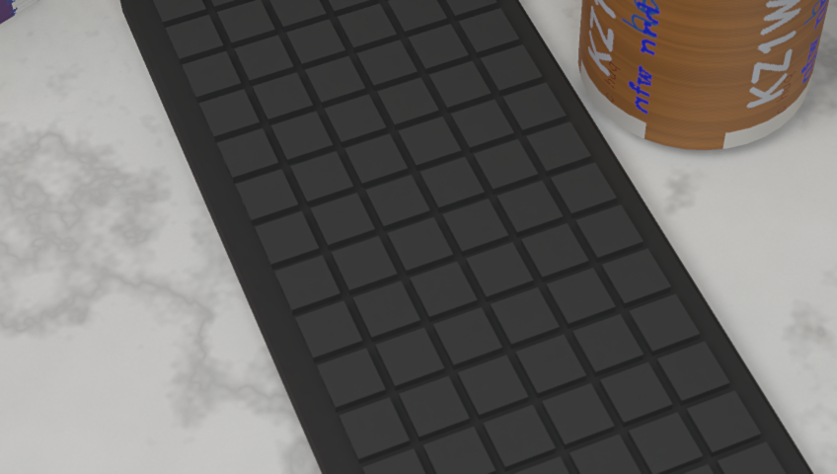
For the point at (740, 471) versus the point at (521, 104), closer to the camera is the point at (740, 471).
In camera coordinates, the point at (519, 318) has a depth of 544mm.
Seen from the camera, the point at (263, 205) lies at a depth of 573mm.
